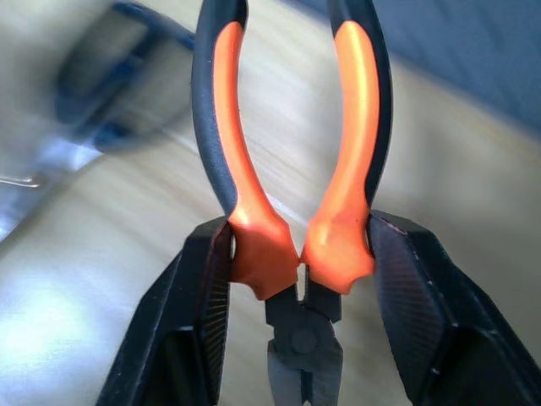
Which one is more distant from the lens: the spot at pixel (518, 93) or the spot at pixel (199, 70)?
spot at pixel (518, 93)
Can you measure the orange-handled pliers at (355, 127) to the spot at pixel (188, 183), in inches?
3.6
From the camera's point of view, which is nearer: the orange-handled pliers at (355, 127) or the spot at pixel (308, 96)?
orange-handled pliers at (355, 127)
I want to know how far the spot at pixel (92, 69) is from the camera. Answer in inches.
6.7
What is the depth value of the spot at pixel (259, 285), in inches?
3.5
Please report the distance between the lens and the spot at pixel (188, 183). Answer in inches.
6.1
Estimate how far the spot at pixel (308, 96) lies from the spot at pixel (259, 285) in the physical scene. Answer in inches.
4.4
